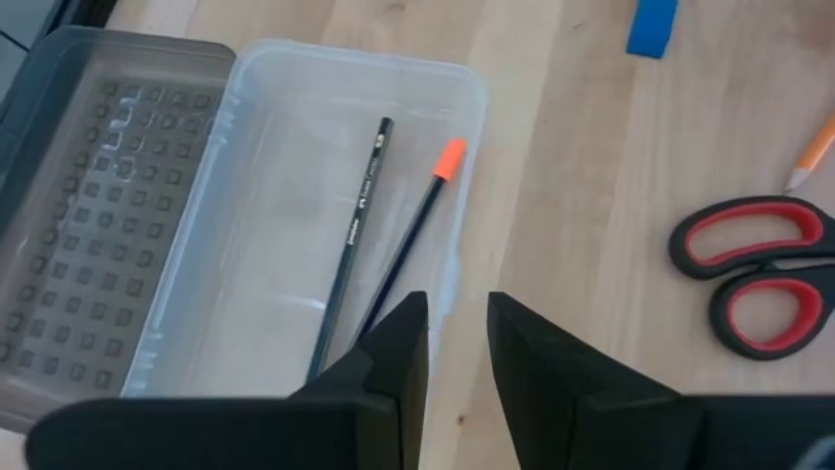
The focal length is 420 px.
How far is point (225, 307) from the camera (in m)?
0.226
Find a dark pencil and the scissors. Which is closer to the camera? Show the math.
Dark pencil: at (381, 141), depth ≈ 23.4 cm
Scissors: at (806, 282), depth ≈ 19.0 cm
Compare the depths: 19.0 < 23.4
Closer to the camera: scissors
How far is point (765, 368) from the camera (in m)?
0.192
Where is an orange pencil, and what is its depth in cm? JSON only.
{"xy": [806, 163], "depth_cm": 20.9}
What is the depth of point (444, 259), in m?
0.220
